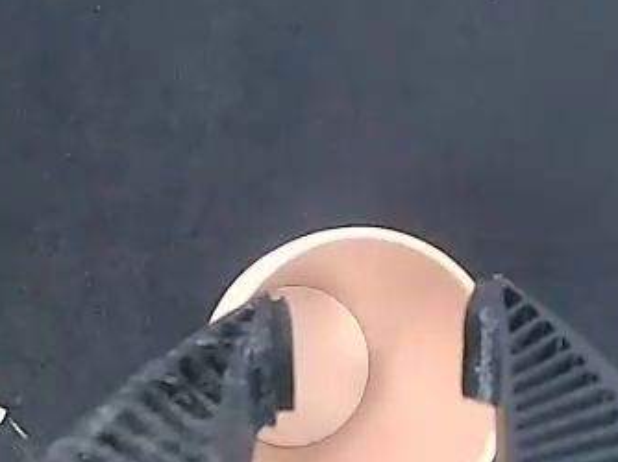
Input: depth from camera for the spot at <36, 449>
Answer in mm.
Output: About 281 mm.
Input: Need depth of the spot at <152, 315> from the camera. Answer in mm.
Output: About 292 mm.
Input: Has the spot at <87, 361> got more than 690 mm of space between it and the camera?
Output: Nope.
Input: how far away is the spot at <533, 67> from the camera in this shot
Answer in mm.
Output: About 332 mm.
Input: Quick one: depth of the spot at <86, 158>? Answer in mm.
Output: About 291 mm.
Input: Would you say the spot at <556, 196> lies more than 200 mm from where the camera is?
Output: Yep.
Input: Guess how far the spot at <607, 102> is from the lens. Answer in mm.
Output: About 338 mm.
